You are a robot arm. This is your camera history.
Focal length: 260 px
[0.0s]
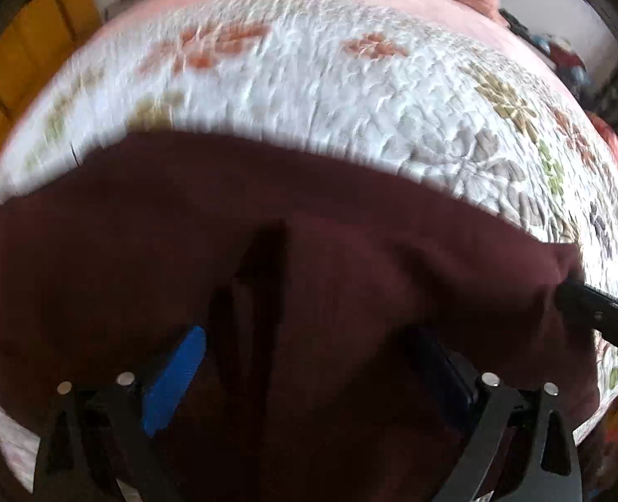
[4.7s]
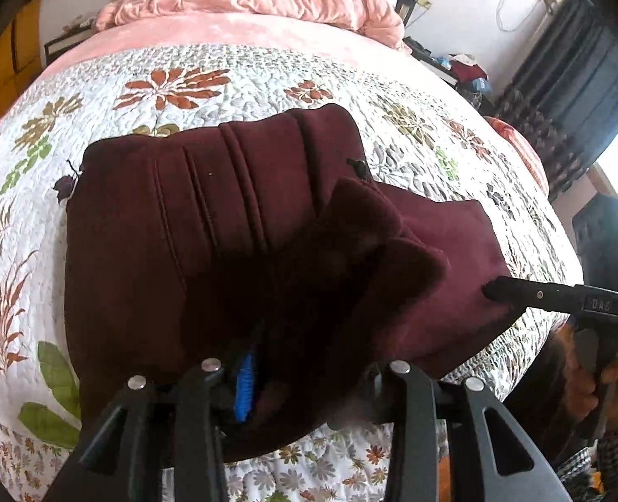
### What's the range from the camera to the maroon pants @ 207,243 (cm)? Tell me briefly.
11.8 cm or so.

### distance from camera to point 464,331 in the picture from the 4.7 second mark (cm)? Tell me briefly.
Depth: 15.6 cm.

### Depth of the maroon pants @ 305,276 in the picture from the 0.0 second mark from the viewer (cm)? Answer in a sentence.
I'd say 10.4 cm.

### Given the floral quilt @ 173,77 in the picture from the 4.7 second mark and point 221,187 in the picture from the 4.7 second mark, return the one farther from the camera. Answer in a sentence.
The floral quilt @ 173,77 in the picture from the 4.7 second mark sits farther back.

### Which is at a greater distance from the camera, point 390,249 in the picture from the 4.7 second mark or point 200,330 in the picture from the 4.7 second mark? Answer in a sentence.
My answer is point 200,330 in the picture from the 4.7 second mark.

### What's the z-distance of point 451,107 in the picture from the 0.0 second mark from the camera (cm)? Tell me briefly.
About 18.2 cm.

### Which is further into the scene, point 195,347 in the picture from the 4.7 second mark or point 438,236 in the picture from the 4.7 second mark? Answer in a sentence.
Point 438,236 in the picture from the 4.7 second mark is farther.

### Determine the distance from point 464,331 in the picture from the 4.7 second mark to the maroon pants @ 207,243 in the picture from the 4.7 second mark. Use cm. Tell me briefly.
Best guess: 18.1 cm.

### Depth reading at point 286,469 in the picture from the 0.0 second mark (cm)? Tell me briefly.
Depth: 7.9 cm.

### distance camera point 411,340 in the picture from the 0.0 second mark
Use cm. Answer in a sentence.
I'd estimate 9.7 cm.

